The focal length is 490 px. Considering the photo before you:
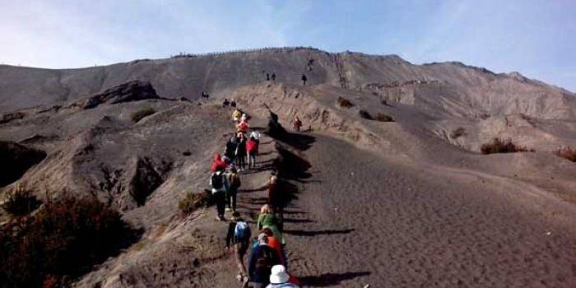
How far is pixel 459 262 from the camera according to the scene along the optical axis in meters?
12.2

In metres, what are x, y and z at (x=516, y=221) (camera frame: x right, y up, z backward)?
(7.45, -2.54, -15.88)

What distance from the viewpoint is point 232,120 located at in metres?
29.6

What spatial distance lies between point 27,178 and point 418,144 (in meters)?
20.5

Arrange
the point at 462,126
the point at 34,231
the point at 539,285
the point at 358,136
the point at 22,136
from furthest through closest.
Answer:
the point at 462,126 > the point at 22,136 > the point at 358,136 > the point at 34,231 > the point at 539,285

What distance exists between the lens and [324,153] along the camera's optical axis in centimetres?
2550

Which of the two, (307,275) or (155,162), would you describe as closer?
(307,275)

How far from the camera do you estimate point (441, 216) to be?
16312 mm

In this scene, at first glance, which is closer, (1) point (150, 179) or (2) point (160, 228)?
(2) point (160, 228)

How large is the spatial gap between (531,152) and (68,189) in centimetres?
2273

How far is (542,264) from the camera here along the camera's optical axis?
12203mm

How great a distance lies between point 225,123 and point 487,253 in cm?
1868

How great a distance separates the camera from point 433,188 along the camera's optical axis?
2019cm

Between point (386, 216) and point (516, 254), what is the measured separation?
429cm

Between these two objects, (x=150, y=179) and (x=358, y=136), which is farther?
(x=358, y=136)

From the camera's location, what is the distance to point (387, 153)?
27.2m

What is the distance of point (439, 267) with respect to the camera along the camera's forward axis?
466 inches

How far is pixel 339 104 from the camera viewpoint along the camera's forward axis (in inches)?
1451

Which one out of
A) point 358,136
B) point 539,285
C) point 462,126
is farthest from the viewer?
point 462,126

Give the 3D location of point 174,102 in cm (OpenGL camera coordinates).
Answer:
(-1017, 374, -4375)

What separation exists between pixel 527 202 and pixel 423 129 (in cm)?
2023

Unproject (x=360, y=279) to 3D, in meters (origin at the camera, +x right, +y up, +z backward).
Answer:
(1.65, -3.06, -10.99)

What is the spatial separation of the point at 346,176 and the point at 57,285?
13.1 m
